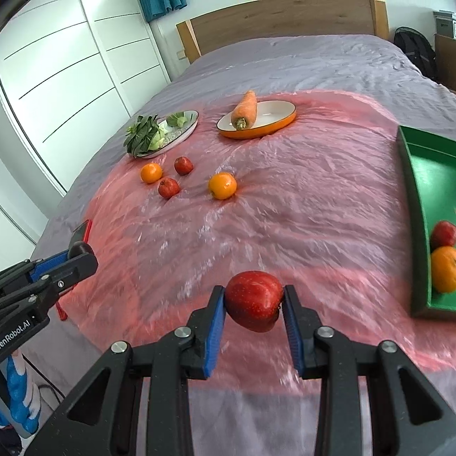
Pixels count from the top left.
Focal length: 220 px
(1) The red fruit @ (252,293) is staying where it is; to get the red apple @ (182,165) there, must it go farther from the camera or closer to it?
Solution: closer
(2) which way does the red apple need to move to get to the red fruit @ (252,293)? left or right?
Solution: right
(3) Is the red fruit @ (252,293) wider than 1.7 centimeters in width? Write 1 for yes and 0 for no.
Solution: 1
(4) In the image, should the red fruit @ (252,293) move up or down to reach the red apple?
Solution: up
